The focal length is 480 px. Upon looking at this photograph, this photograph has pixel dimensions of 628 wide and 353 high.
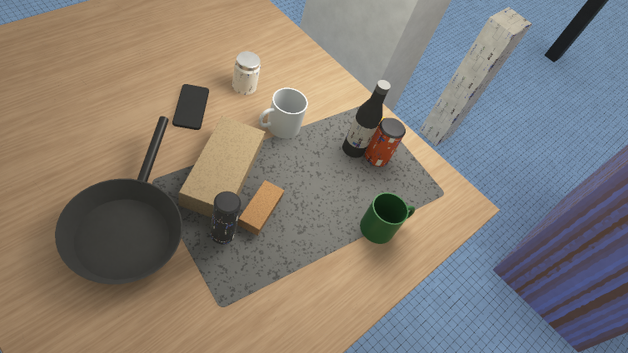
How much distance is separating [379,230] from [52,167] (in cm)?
73.1

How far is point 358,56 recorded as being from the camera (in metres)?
2.207

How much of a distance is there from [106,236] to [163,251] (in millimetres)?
121

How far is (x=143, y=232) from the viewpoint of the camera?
0.994m

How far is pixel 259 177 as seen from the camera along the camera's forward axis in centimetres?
114.6

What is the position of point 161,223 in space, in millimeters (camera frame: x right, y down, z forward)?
(-325, 100, 1016)

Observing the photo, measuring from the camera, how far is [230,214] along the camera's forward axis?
0.922 metres

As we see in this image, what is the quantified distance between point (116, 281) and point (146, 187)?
0.217m

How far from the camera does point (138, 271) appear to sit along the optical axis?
3.095 feet

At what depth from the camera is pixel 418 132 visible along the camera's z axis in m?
2.642

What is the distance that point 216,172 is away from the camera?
1060 millimetres

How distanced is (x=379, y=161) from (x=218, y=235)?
464 mm

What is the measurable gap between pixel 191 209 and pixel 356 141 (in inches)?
17.04

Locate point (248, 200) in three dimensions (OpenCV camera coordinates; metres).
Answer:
(-0.150, 0.055, 1.102)

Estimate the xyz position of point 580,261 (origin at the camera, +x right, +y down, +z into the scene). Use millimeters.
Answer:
(1012, 323, 1874)

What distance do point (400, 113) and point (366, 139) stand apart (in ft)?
5.128

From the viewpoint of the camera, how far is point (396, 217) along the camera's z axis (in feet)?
3.691

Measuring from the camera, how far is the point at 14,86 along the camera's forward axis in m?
1.136
